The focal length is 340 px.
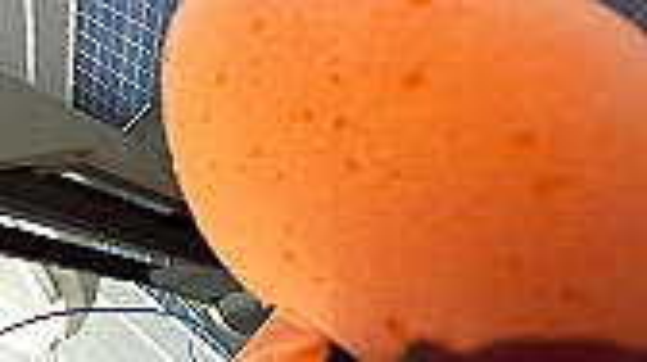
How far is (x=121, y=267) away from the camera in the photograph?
0.992 ft

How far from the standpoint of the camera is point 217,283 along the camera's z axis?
1.154 feet

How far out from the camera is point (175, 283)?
13.05 inches

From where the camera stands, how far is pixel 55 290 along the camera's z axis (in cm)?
54.4

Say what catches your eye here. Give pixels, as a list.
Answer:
- sponge (414, 163)

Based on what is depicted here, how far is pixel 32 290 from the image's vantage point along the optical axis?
0.56 m

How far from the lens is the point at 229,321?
1.276 ft

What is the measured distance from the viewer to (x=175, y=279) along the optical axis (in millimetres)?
325
